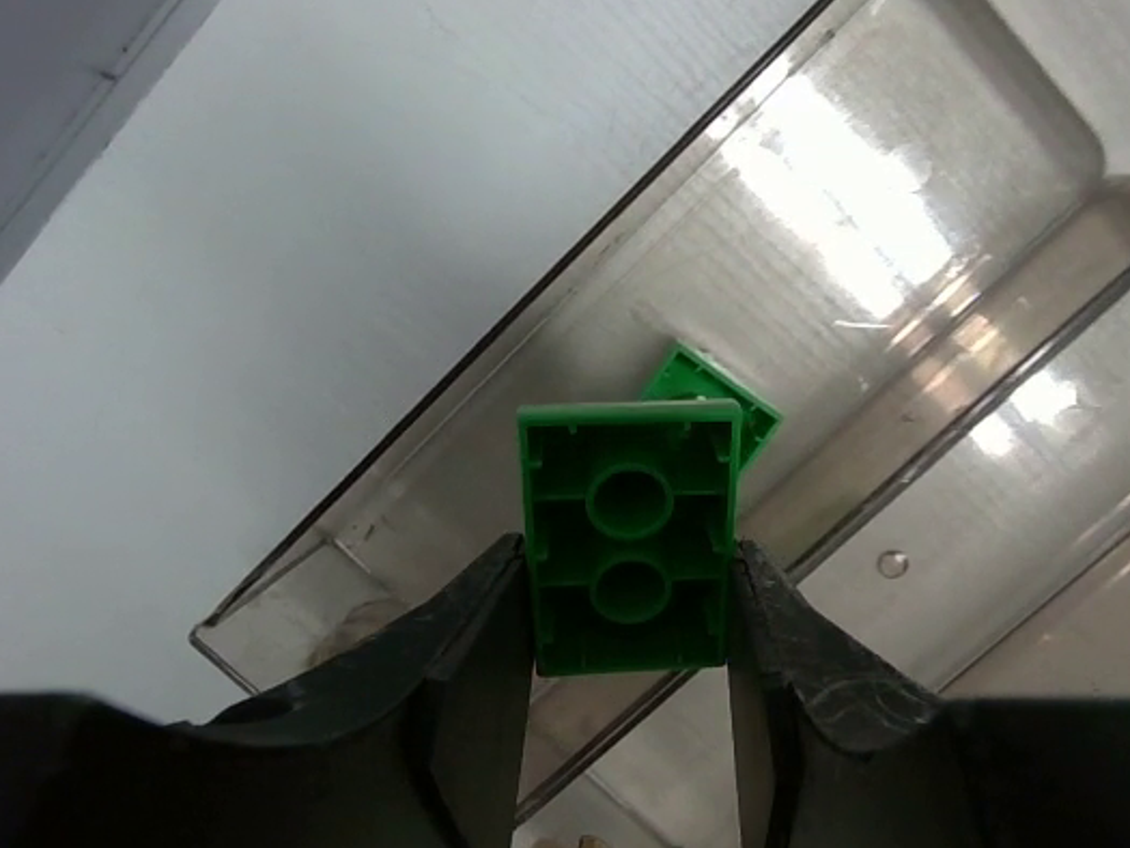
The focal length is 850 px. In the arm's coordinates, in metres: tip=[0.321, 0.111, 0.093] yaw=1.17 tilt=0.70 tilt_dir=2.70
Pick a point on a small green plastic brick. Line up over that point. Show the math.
Small green plastic brick: pixel (629, 483)
Spot straight below the gripper: (633, 559)
Error right in the picture ≈ 0.000 m
Error up in the picture ≈ 0.016 m
Picture right, in the arm's axes = (cos(yaw), sin(yaw)) = (cos(1.17), sin(1.17)) = (0.390, 0.921)
Picture up, in the arm's axes = (-sin(yaw), cos(yaw)) = (-0.921, 0.390)
Move = error right * picture right + error up * picture up = 0.000 * (0.390, 0.921) + 0.016 * (-0.921, 0.390) = (-0.015, 0.006) m
New position = tip + move = (0.321, 0.111) + (-0.015, 0.006) = (0.306, 0.117) m
Distance to move = sqrt((-0.015)^2 + 0.006^2) = 0.016 m
Lined up already (within 0.02 m)? 0.016 < 0.02, so yes
